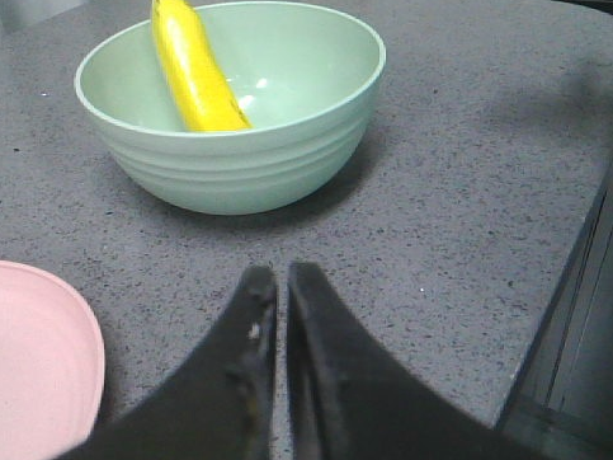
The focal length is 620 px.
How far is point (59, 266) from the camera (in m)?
0.384
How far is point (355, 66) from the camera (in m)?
0.439
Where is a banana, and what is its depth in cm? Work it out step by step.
Position in the image: (207, 104)
Edge pixels: (165, 76), (212, 54)
Apparent size = sqrt((212 - 165)^2 + (76 - 54)^2) = 52 px
Actual size: about 3.7 cm
Distance = focal length * actual size / apparent size = 620 * 3.7 / 52 = 44.1 cm
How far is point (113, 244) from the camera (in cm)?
39.8
